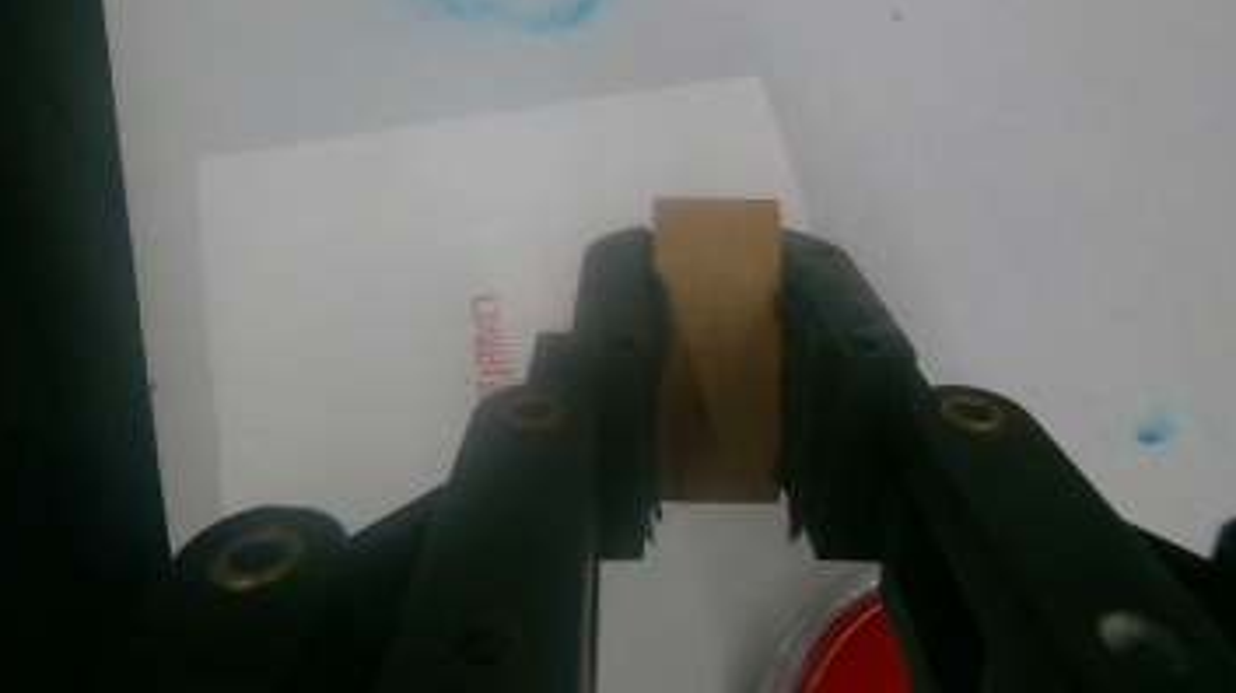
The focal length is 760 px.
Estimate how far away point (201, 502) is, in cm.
15.7
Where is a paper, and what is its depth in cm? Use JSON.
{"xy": [397, 239], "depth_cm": 18.2}
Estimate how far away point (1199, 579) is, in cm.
6.2
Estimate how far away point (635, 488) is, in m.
0.078
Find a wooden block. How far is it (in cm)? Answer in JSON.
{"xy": [716, 236], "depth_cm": 9.5}
